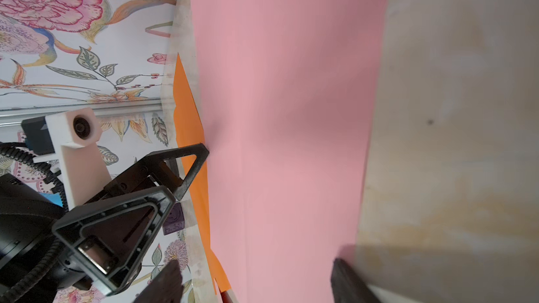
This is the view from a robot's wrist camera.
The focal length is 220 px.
Q1. What offset, measured in the gripper's frame, separates the fingertips from the pink paper at (288, 22) in mm? Number only. Use signs: + is left and up and forward.
A1. -13, 92, 46

